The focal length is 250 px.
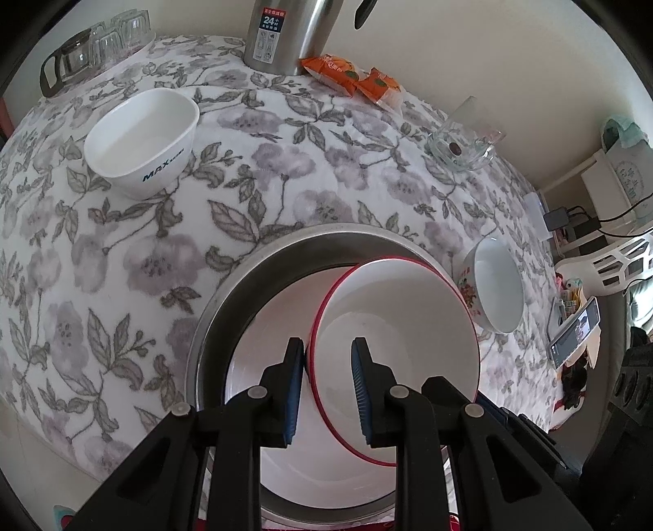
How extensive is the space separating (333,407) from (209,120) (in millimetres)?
317

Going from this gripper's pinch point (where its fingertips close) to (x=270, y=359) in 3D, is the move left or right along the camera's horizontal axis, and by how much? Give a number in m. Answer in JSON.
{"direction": "left", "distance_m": 0.032}

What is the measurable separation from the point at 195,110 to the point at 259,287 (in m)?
0.17

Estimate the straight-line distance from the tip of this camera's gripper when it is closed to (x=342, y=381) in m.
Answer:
0.04

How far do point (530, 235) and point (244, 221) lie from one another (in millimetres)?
545

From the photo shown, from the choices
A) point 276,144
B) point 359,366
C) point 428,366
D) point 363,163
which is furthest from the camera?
point 363,163

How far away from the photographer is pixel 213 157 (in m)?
0.22

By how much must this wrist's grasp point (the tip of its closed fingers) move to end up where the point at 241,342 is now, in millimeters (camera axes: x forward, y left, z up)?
(2, 47, 0)

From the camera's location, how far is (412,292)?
0.16 metres

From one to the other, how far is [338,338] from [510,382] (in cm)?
31.3

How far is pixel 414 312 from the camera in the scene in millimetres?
164

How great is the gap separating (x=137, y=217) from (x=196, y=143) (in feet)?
0.34

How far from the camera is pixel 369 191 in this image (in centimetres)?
26.9

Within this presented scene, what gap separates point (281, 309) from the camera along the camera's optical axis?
0.15m

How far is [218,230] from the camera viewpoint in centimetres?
20.6

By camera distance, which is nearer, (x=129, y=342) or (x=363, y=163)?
(x=129, y=342)

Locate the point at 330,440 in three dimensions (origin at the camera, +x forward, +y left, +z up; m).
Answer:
(0.148, -0.003, -0.110)

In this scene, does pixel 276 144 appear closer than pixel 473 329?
No

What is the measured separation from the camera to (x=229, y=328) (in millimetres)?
132

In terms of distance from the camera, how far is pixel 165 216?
192 mm

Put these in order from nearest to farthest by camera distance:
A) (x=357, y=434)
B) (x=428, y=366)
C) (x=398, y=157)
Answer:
(x=357, y=434), (x=428, y=366), (x=398, y=157)

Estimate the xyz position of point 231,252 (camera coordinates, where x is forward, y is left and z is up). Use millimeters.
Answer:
(205, 81, 24)

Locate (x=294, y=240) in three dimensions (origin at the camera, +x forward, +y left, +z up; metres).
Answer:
(0.156, 0.020, 0.025)

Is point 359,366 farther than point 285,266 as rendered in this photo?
No

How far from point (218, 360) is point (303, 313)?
0.06 metres

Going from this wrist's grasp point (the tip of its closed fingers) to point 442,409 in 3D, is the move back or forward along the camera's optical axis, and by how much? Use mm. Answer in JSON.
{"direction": "back", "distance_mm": 57}

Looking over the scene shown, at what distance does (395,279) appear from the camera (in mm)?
150
